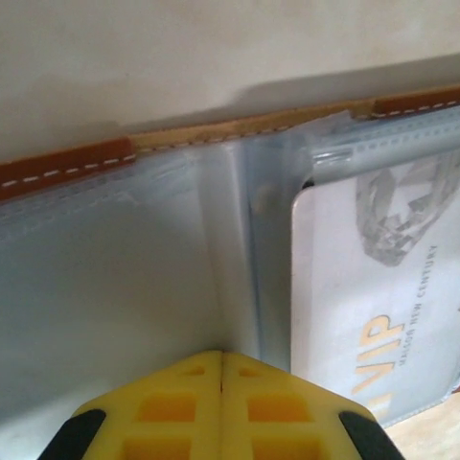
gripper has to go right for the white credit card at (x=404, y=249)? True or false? True.
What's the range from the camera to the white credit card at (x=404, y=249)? 0.075 metres.
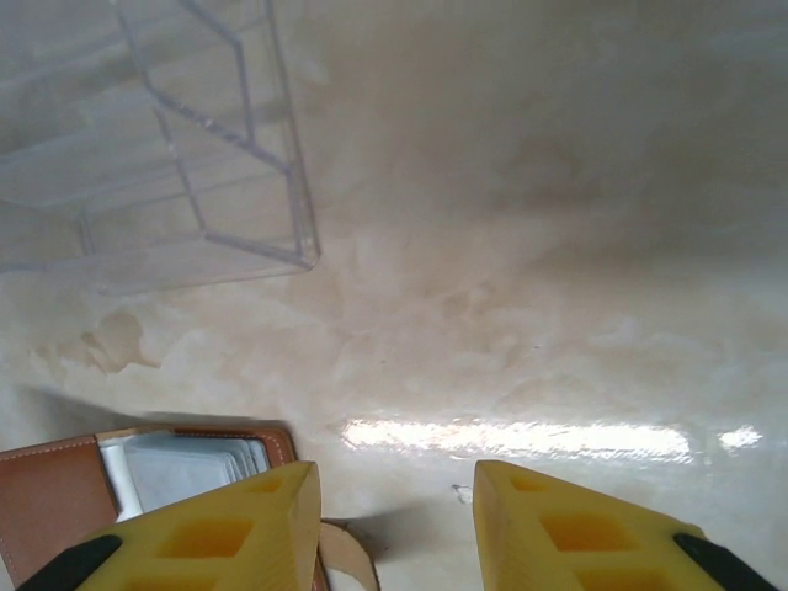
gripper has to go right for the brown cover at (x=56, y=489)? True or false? False.
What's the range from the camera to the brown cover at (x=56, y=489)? 0.226 metres.
